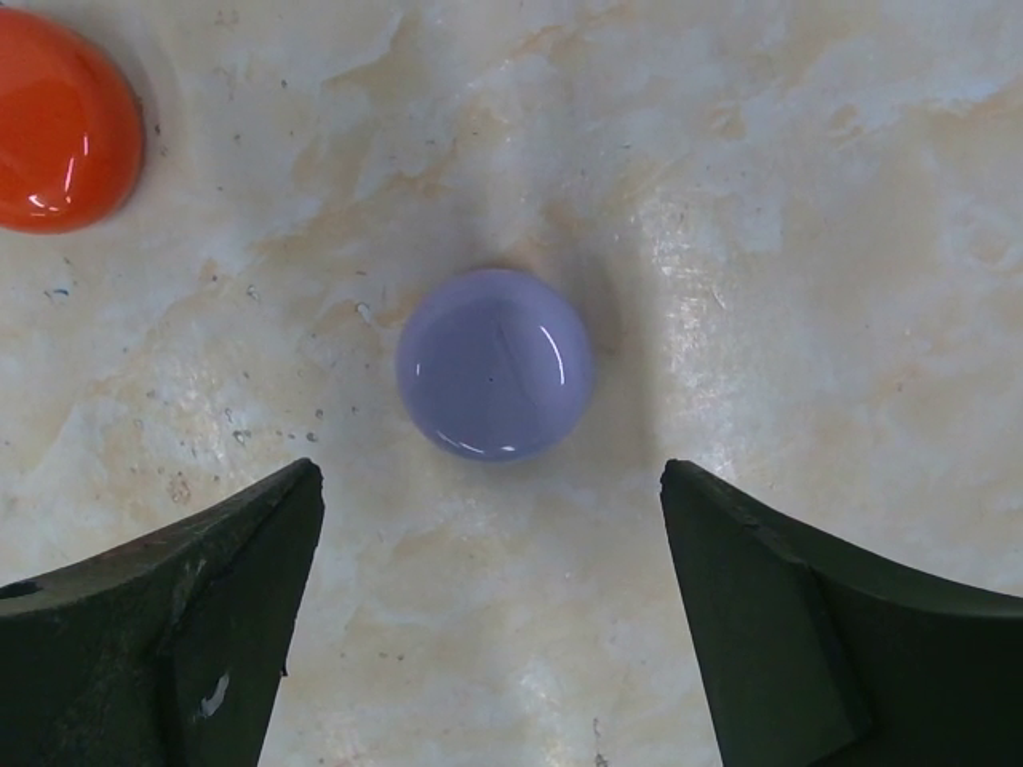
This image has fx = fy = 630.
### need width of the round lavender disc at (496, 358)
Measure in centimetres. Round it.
about 5 centimetres

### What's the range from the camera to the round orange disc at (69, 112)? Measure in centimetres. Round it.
about 14 centimetres

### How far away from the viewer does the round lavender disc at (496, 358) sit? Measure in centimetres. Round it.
about 15 centimetres

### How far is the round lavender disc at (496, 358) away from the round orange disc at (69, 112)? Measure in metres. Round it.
about 0.11 metres

